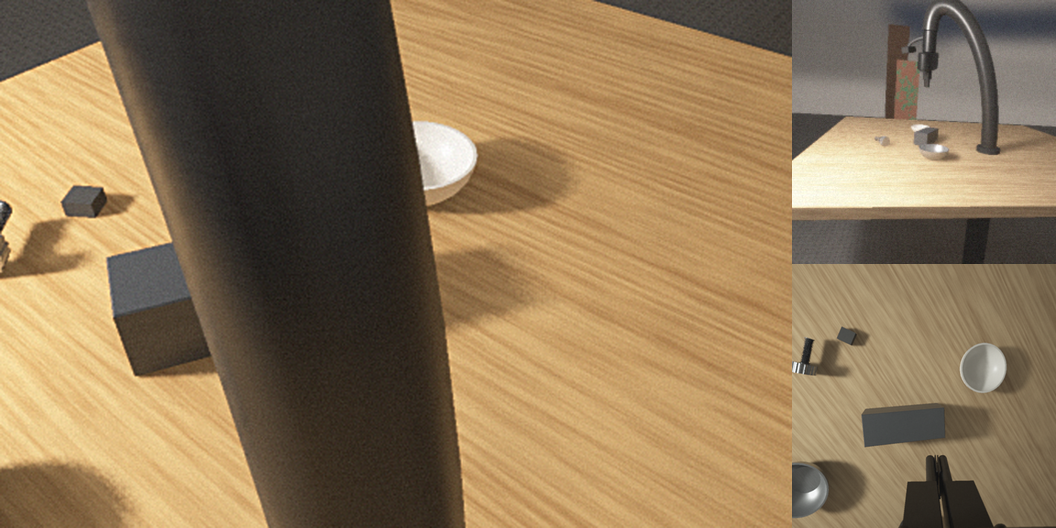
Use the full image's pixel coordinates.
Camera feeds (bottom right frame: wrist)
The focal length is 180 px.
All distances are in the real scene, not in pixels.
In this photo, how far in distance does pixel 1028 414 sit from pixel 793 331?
48.8cm

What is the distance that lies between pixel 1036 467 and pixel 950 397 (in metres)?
0.277

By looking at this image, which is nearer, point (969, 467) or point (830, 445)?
point (830, 445)

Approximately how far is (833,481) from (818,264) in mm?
382

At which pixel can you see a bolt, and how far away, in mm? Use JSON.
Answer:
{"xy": [804, 362], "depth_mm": 291}

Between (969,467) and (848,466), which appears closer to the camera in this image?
(848,466)

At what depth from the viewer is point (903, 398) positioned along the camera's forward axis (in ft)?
1.150

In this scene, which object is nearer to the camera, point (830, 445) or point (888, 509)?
point (830, 445)

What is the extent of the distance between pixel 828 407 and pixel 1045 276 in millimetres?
500

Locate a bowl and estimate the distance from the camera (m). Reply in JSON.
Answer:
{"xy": [983, 368], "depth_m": 0.367}

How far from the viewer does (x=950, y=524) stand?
0.078 metres

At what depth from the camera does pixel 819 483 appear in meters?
0.338

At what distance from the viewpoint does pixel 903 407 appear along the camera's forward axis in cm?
33.6

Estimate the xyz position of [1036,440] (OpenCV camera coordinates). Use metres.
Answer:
(0.261, 0.102, 0.418)

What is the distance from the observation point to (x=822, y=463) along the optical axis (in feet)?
1.112

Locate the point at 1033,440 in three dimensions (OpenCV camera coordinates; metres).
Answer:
(0.252, 0.103, 0.417)

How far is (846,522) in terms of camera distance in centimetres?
36.2

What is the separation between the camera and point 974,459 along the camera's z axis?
15.58 inches

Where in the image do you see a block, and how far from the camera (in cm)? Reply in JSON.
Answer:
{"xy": [903, 423], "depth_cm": 30.3}

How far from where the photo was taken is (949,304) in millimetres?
343
